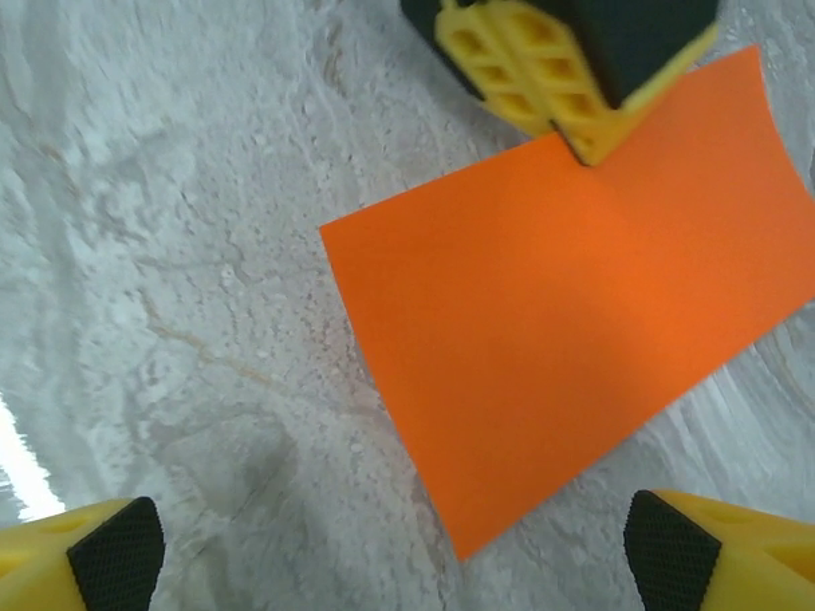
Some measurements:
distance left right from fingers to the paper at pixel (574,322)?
From here, 0.056 m to the right.
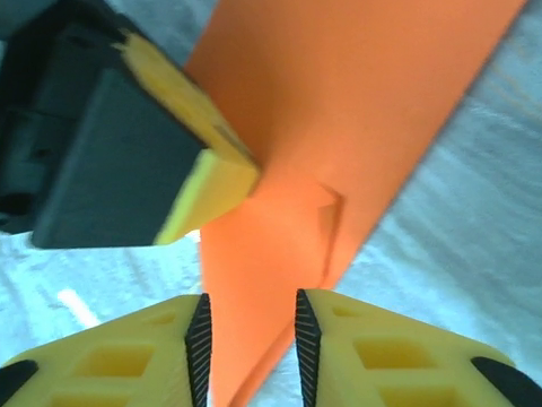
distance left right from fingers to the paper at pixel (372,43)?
From here, 0.038 m to the right.
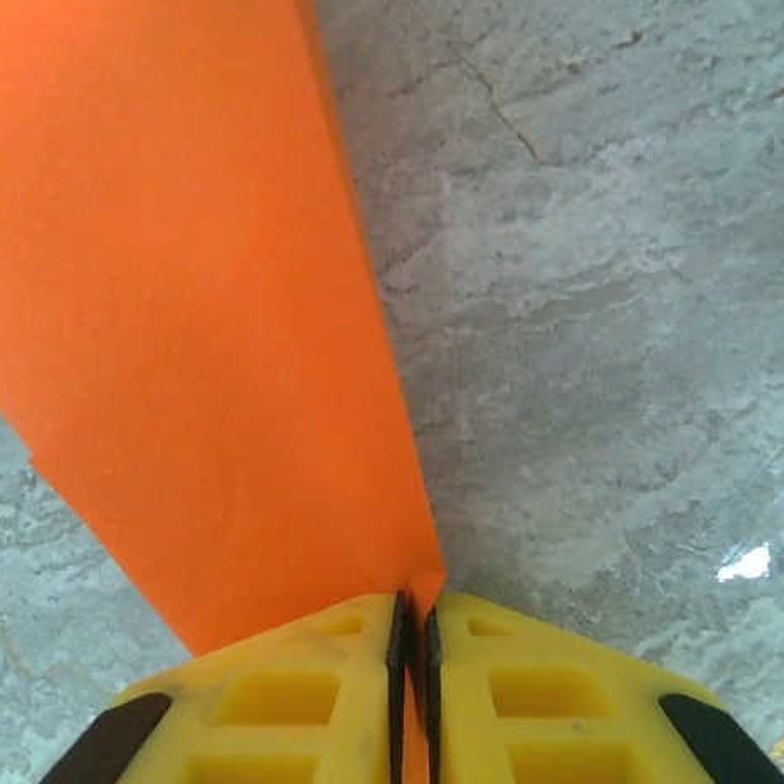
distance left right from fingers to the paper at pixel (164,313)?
From here, 0.038 m to the left.
